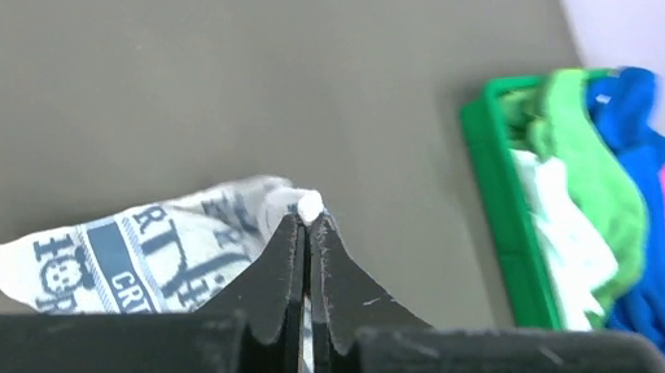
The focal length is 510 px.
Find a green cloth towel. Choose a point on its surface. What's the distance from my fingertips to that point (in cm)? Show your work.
Where the fingertips would meet: pixel (308, 228), depth ≈ 14.9 cm
Green cloth towel: pixel (547, 117), depth ≈ 53.7 cm
Forward = object depth − fingertip depth = 53.7 − 14.9 = 38.8 cm
Right of the fingertips ≈ 25.8 cm
Down from the fingertips ≈ -6.8 cm
Straight-line distance = √(forward² + right² + down²) = √(38.8² + 25.8² + (-6.8)²) = 47.1 cm
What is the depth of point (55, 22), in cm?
40.2
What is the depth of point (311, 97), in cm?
49.5
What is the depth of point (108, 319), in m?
0.04
